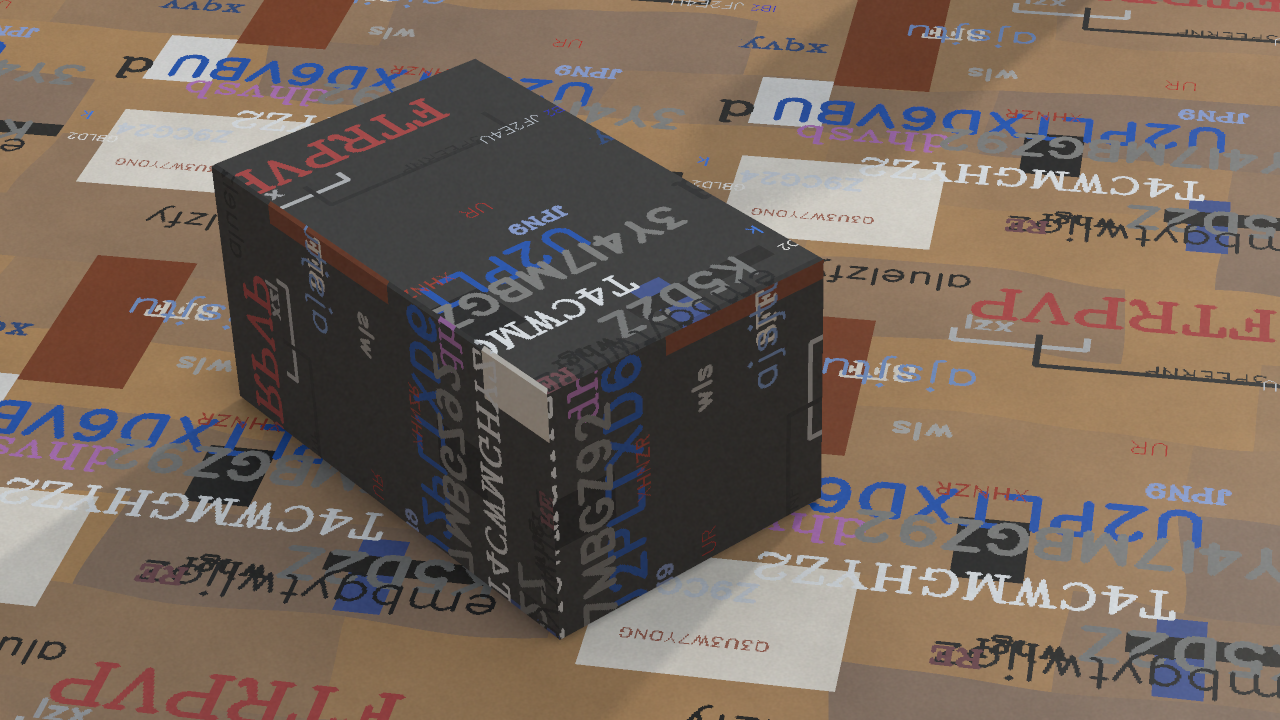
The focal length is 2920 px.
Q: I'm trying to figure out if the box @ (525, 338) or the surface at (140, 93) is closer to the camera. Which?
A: box @ (525, 338)
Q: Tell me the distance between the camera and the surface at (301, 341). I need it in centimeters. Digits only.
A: 70.3
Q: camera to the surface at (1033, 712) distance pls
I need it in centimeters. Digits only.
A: 63.5
